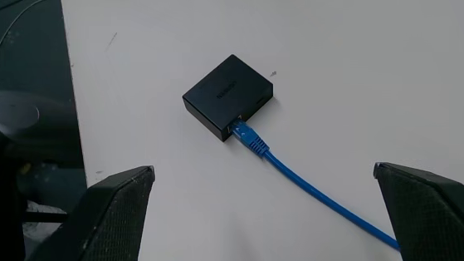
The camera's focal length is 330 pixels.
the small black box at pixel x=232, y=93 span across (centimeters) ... 5.5
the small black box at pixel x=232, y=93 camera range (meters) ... 0.242
